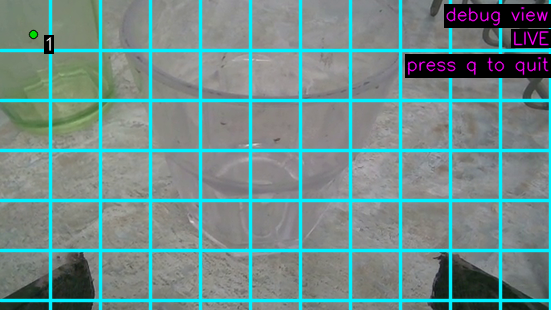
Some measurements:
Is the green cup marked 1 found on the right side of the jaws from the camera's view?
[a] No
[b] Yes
[a]
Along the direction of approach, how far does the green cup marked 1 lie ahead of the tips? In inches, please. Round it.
3 inches
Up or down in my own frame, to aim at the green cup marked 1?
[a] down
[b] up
[b]
